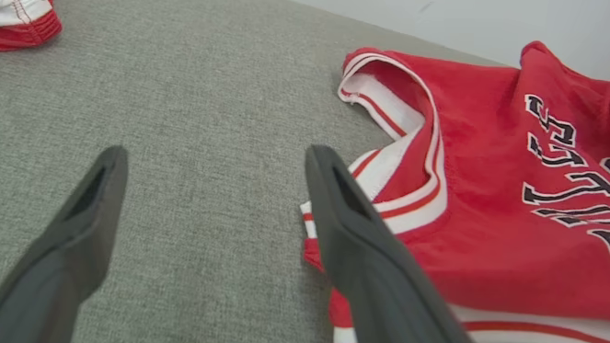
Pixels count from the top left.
(1) Estimate the distance from the camera to point (329, 314). Tell me briefly.
Solution: I'd say 16.6 cm.
(2) Which object lies further away from the lens, point (175, 302) or the garment at (585, 193)? Tell me briefly.
Solution: The garment at (585, 193), it's more distant.
(3) How far into the scene is point (62, 184), counting from the camera? Tell me briefly.
Solution: Approximately 16.7 cm.
(4) I'd like the distance from the camera to point (316, 28). Tell me briefly.
Solution: 37.1 cm or so.
